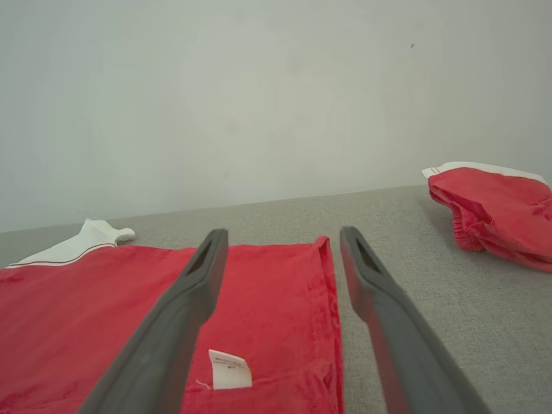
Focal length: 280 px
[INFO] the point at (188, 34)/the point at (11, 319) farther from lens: the point at (188, 34)
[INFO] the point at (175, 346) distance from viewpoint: 6.5 cm
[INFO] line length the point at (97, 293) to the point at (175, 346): 29.2 cm
